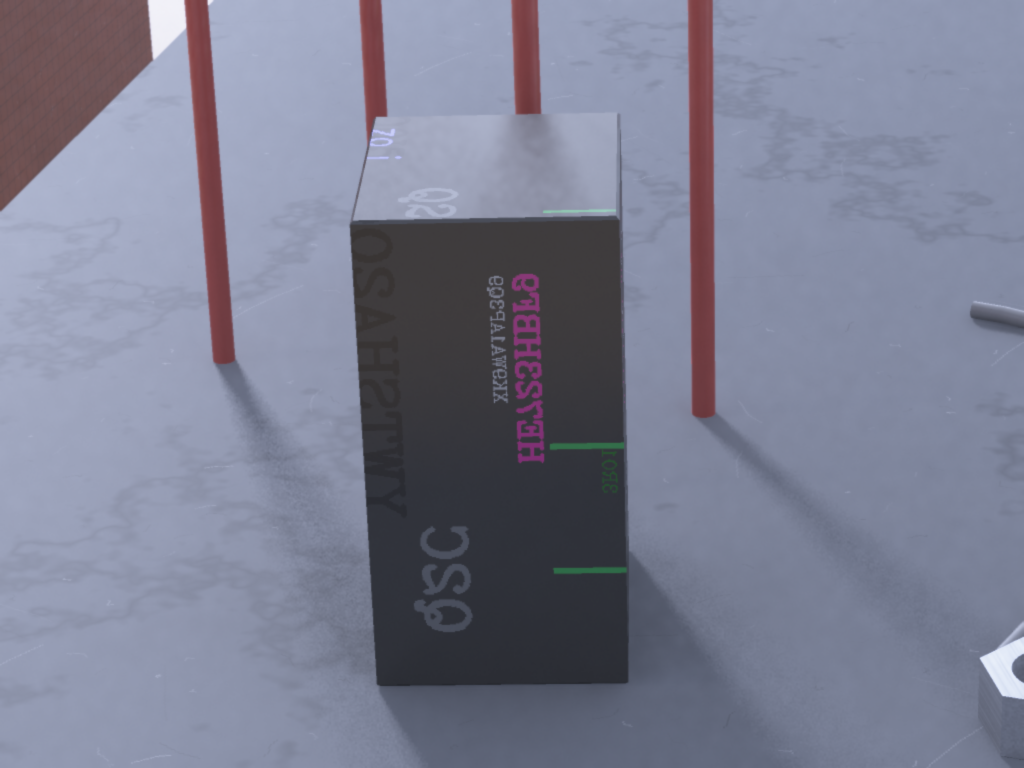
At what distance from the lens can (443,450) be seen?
755 mm

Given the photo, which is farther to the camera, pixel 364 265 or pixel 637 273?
pixel 637 273

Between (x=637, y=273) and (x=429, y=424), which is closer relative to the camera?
(x=429, y=424)

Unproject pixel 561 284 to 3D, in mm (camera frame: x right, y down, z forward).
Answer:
(12, -24, 735)

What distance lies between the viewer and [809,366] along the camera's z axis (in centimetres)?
95.4

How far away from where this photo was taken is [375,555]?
0.768 metres

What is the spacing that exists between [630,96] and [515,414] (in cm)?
45.8

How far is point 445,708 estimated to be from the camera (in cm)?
77.3

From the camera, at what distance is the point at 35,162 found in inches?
87.52

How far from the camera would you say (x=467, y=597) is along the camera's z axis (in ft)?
2.531

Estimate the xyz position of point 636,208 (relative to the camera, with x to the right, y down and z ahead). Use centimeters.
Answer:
(4.4, -6.2, 108.2)

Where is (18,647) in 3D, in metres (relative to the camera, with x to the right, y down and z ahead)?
(-0.130, 0.069, 0.809)

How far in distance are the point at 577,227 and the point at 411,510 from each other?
0.282ft

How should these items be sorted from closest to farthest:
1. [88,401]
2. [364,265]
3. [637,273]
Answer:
[364,265] < [88,401] < [637,273]

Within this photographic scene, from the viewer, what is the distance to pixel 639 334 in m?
0.981

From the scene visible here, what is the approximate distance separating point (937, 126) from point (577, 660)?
1.408 feet

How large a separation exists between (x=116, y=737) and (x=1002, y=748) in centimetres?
21.8

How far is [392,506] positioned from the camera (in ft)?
2.499

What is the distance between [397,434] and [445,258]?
4.8 cm

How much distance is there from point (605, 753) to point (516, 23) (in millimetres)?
200

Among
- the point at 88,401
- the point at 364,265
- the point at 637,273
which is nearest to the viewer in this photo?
the point at 364,265

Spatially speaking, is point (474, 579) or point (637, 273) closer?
point (474, 579)

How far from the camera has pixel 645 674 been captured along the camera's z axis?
785mm
